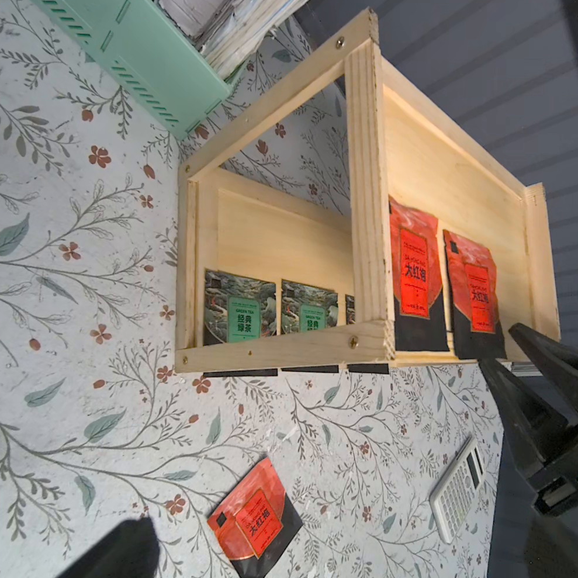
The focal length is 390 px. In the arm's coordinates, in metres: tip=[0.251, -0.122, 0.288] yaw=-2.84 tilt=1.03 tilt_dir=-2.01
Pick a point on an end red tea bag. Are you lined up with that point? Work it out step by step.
End red tea bag: at (471, 268)
Where the gripper would land if it went straight down: (45, 454)
Offset right in the image ≈ 0.205 m
Offset up in the image ≈ 0.127 m
Image right, in the arm's axes = (cos(yaw), sin(yaw)) = (cos(-2.84), sin(-2.84)) = (-0.955, -0.297)
Image up, in the arm's axes = (-sin(yaw), cos(yaw)) = (0.297, -0.955)
Move = offset right * image right + offset up * image up = 0.205 * (-0.955, -0.297) + 0.127 * (0.297, -0.955) = (-0.158, -0.182) m
Goal = tip + move = (0.251, -0.122) + (-0.158, -0.182) = (0.093, -0.304) m
Length of the move = sqrt((-0.158)^2 + (-0.182)^2) = 0.241 m
Lined up (within 0.02 m)? 0.241 >= 0.02, so no
